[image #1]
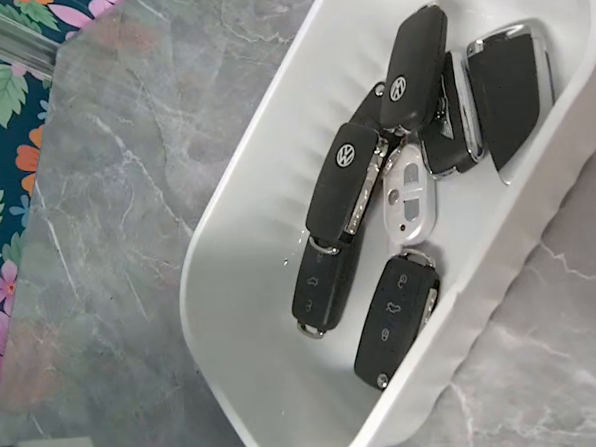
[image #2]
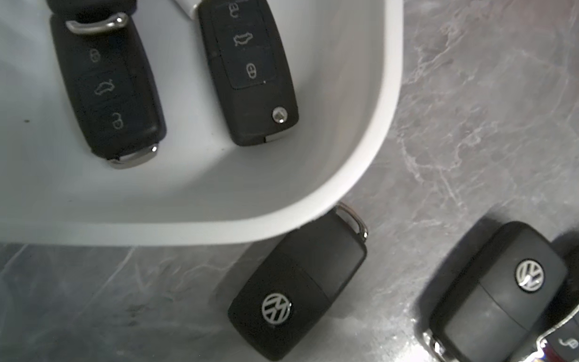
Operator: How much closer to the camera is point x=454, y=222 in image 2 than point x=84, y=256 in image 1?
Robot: 412 millimeters
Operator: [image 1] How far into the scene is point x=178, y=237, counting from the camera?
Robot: about 452 millimeters
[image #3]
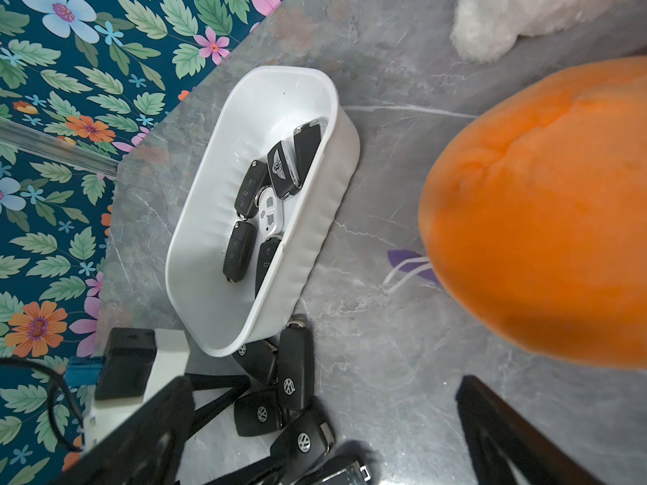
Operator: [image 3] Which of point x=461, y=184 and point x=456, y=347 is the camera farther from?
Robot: point x=456, y=347
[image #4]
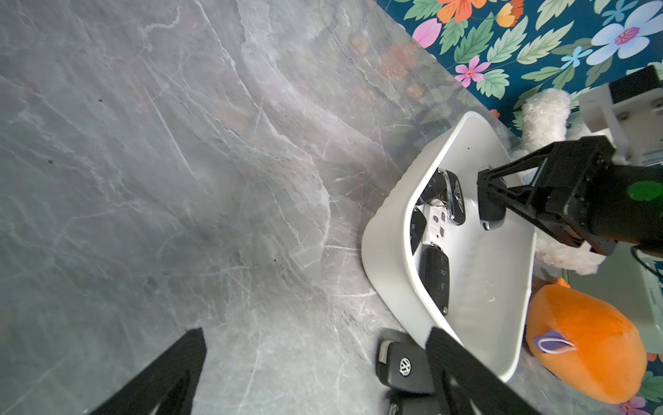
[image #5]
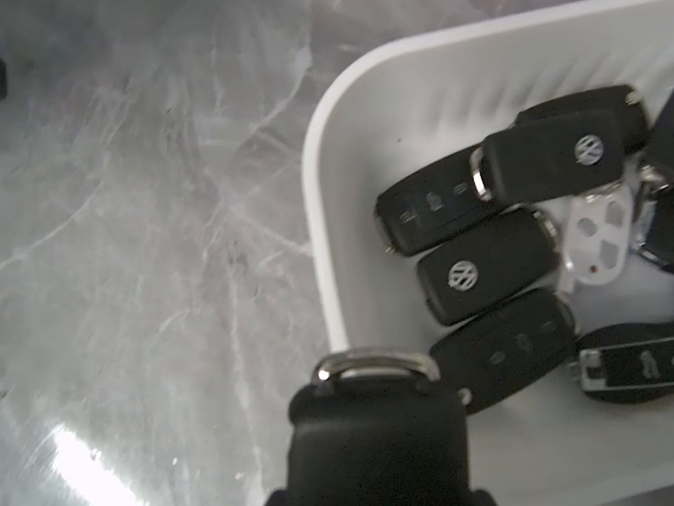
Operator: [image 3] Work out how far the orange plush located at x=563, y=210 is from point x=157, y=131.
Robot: about 659 millimeters
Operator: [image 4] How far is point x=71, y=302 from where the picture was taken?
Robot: about 118 millimeters
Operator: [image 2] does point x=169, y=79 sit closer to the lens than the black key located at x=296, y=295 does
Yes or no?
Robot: no
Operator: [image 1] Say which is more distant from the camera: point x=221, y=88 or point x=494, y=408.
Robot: point x=221, y=88
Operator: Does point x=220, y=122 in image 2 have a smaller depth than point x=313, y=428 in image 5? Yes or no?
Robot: no
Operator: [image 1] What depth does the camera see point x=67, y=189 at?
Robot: about 625 millimeters
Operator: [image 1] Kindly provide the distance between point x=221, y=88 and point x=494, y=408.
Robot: about 330 millimeters
